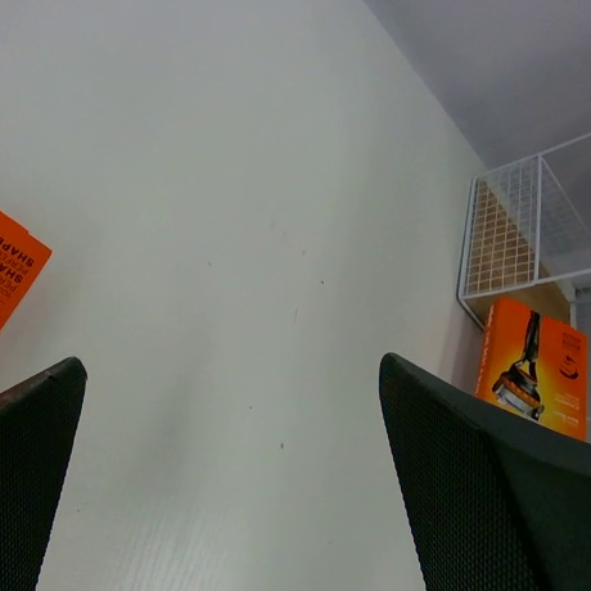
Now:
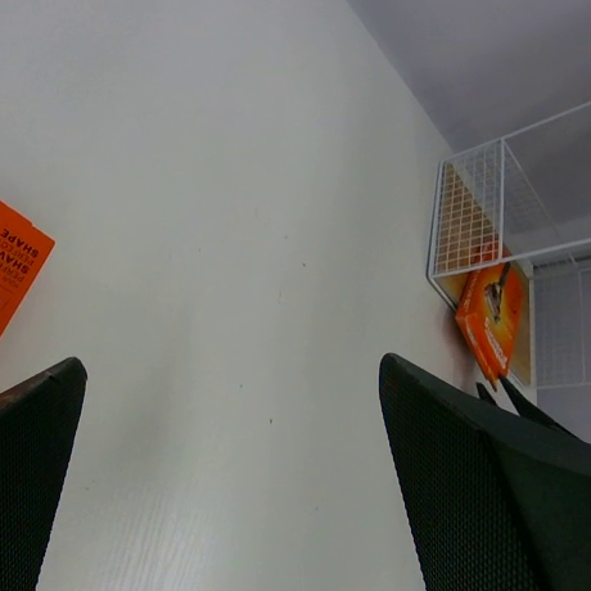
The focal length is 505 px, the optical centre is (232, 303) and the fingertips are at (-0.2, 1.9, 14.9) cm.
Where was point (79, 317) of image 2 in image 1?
[77, 330]
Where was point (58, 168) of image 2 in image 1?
[62, 177]
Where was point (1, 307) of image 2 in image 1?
out of view
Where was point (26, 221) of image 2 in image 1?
[22, 229]
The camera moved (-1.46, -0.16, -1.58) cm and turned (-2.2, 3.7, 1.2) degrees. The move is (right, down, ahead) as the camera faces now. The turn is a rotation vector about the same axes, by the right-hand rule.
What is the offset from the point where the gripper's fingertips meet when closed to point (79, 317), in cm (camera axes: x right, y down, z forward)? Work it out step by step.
Match in image 1: (77, 330)
Lens distortion: small
Corrected for the turn = (77, 330) rotated by (2.2, -3.7, -1.2) degrees = (41, 315)
Parallax in x = 41 - 79 = -38 px
Pixels from centre = 41 - 232 = -191 px
Depth = (focal length * move right - pixels from centre * move ahead) / parallax = (505 * (-1.46) - (-191) * (-1.58)) / (-38) = (-737.3 - 301.78) / (-38) = -1039.08 / (-38) = 27.3 cm
Right of the camera = (x - centre x) * depth / focal length = (79 - 232) * 27.3 / 505 = -8.3 cm
Down from the camera = (y - centre y) * depth / focal length = (317 - 303) * 27.3 / 505 = 0.8 cm
From the fingertips = (right, down, depth) - fingertips = (-8.3, 0.8, 27.3) - (-0.2, 1.9, 14.9) = (-8.1, -1.1, 12.4) cm
Would closing now pinch that exact spot? no
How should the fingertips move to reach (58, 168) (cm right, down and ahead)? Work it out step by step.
Match in image 1: (62, 177)
Lens distortion: small
Corrected for the turn = (62, 177) rotated by (2.2, -3.7, -1.2) degrees = (20, 157)
Parallax in x = 20 - 58 = -38 px
Pixels from centre = 20 - 232 = -212 px
Depth = (focal length * move right - pixels from centre * move ahead) / parallax = (505 * (-1.46) - (-212) * (-1.58)) / (-38) = (-737.3 - 334.96) / (-38) = -1072.26 / (-38) = 28.2 cm
Right of the camera = (x - centre x) * depth / focal length = (58 - 232) * 28.2 / 505 = -9.7 cm
Down from the camera = (y - centre y) * depth / focal length = (168 - 303) * 28.2 / 505 = -7.5 cm
From the fingertips = (right, down, depth) - fingertips = (-9.7, -7.5, 28.2) - (-0.2, 1.9, 14.9) = (-9.5, -9.4, 13.3) cm
Would closing now pinch that exact spot? no
